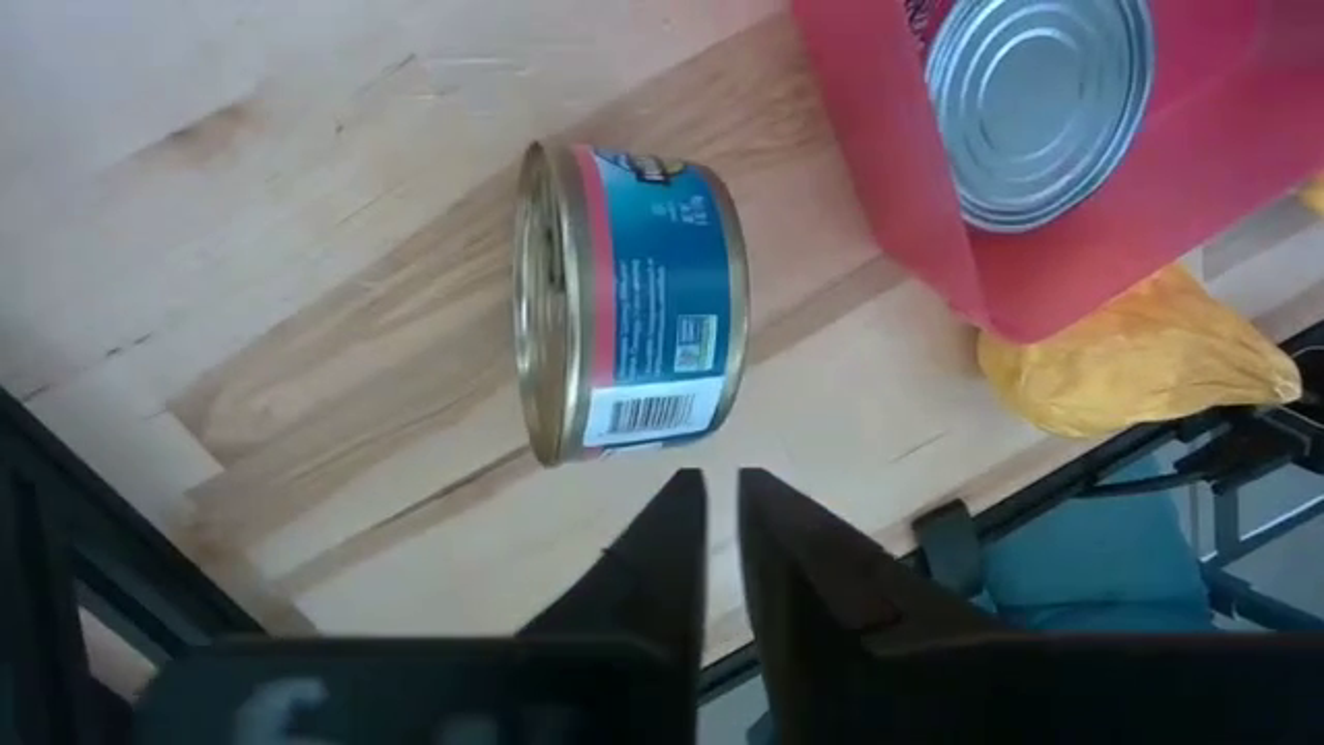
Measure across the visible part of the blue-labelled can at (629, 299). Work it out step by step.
Real size: about 7.0 cm
Opposite edges: (629, 156), (629, 445)
Size in the image = 445 - 156 = 289 px
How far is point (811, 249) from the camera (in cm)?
24.0
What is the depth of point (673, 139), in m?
0.212
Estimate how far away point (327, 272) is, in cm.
20.1
